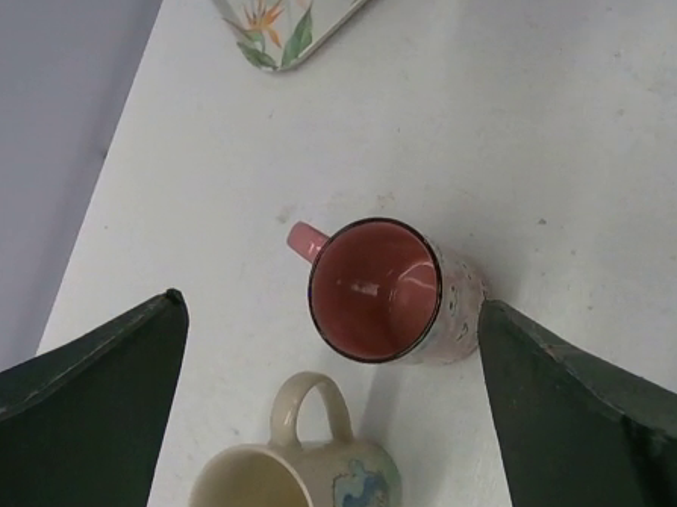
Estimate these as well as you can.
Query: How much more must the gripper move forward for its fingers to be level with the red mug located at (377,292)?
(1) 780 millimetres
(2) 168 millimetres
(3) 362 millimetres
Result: (2)
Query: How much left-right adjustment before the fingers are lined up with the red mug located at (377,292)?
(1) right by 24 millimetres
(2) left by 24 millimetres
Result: (1)
